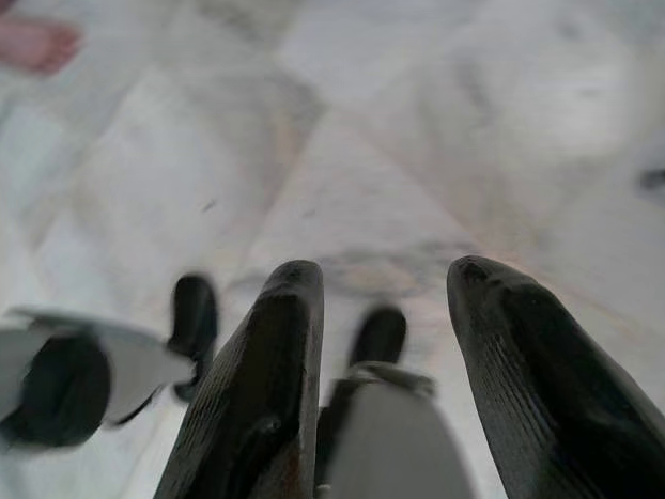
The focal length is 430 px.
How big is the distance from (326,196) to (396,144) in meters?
0.131

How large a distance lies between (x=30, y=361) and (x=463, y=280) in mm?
349

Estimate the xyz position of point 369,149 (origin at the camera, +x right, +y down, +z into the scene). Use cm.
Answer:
(5.6, -15.4, 65.8)

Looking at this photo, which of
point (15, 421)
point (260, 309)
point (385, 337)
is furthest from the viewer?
point (385, 337)

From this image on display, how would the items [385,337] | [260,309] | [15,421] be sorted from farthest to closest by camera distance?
1. [385,337]
2. [15,421]
3. [260,309]

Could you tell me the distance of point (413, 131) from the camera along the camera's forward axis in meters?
0.651

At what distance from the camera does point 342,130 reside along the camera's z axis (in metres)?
0.664

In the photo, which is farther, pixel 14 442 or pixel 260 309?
pixel 14 442

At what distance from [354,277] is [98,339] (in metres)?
0.373

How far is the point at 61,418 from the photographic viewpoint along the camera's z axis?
31.9 cm

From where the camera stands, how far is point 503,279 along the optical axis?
0.077 m

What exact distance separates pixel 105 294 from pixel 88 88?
15.24 inches

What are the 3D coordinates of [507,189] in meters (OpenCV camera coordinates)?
(0.258, -0.089, 0.635)

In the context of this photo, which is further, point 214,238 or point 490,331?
point 214,238

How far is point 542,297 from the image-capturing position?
70mm

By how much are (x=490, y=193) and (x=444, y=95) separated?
0.164 metres

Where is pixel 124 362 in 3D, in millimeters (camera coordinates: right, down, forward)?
(-197, 107, 409)

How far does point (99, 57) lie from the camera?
0.800 m

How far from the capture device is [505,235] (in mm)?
636

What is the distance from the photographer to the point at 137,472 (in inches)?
27.47

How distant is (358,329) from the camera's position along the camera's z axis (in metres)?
0.655

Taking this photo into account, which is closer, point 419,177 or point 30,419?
point 30,419

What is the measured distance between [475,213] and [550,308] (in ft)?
1.976
